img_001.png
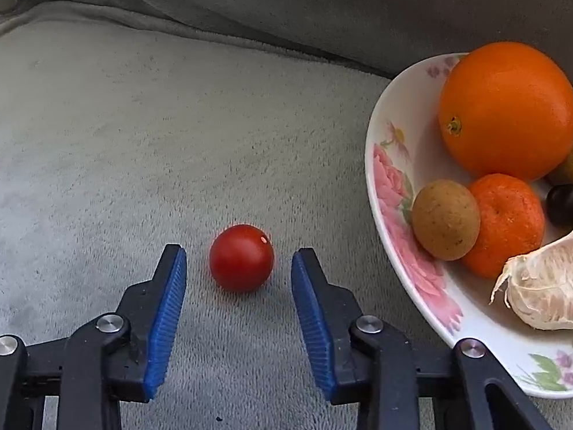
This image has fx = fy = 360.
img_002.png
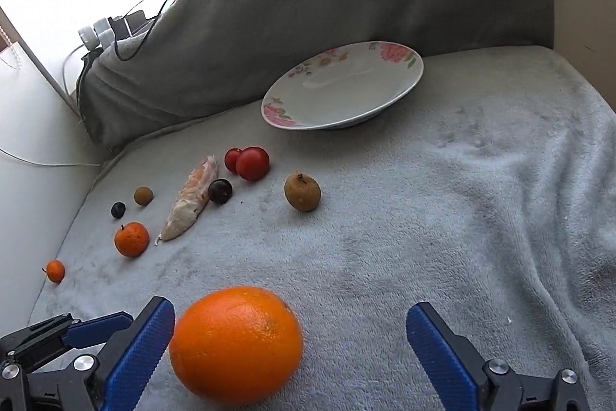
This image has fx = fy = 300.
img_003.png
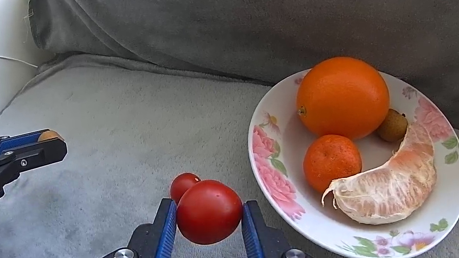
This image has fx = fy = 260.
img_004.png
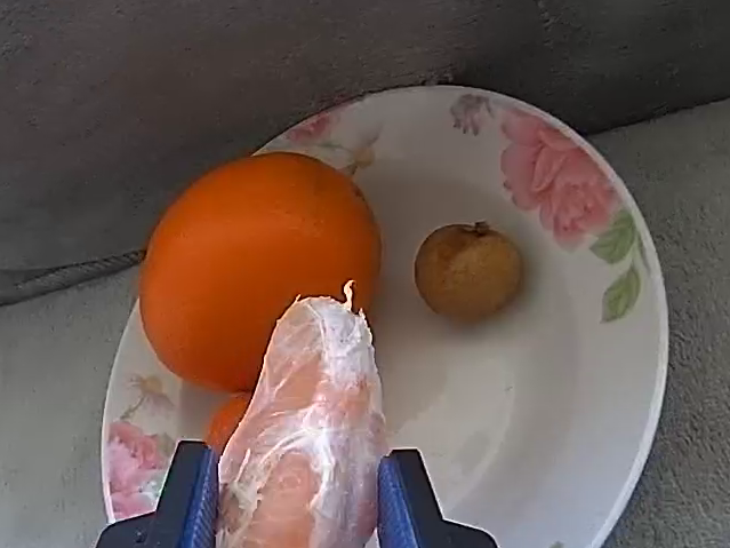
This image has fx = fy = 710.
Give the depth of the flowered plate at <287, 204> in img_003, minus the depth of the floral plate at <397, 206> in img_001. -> 0.8 inches.
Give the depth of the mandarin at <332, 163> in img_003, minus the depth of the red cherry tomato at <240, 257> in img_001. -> 0.9 inches.
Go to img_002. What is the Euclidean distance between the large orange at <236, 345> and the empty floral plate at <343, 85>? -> Around 11.7 inches.
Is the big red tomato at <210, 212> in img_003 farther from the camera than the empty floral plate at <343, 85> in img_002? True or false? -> False.
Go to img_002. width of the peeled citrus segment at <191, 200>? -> Around 1.2 inches.
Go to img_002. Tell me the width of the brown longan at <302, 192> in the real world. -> Around 1.2 inches.
